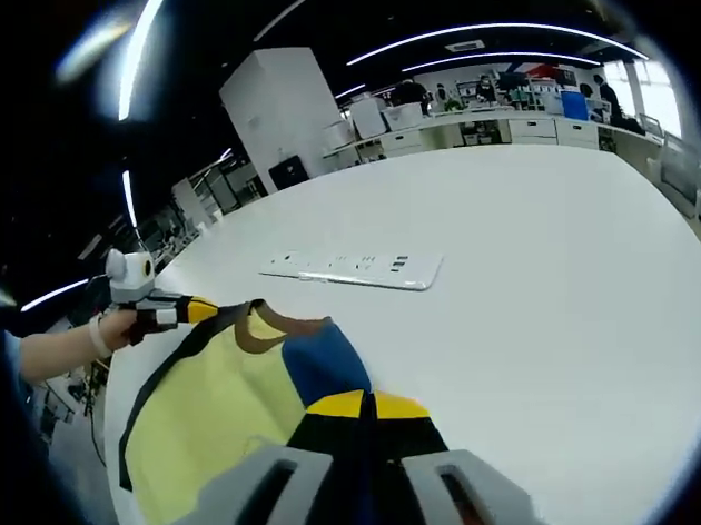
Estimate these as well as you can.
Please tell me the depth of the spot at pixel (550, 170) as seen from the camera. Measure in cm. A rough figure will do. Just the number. 30
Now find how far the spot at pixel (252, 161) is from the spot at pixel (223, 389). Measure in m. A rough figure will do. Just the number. 3.28
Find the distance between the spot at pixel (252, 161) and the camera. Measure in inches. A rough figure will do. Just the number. 111
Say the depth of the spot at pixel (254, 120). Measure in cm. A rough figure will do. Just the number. 238
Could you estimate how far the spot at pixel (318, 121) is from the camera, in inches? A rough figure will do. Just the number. 99
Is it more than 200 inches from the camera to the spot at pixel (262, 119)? no
